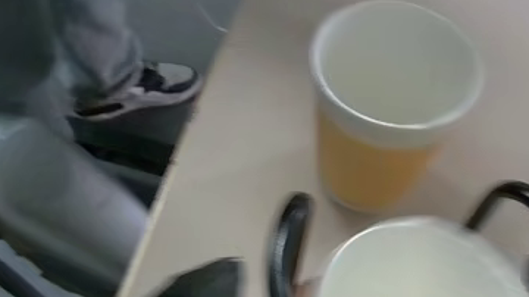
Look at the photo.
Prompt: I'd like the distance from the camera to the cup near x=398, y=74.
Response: That's 284 millimeters.

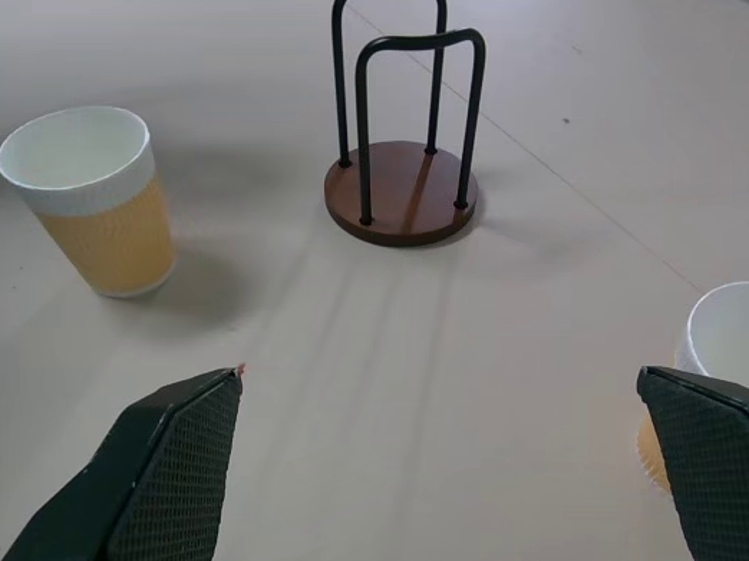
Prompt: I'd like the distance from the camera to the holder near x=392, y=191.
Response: That's 379 millimeters.

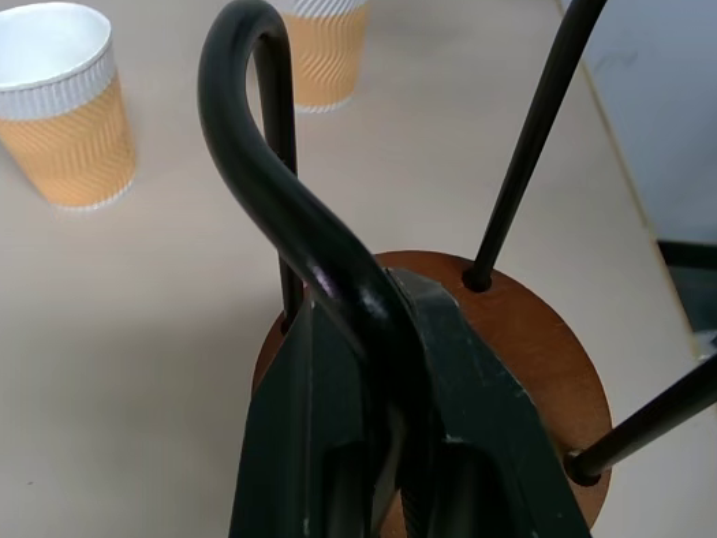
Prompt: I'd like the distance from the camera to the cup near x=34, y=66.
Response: That's 270 millimeters.

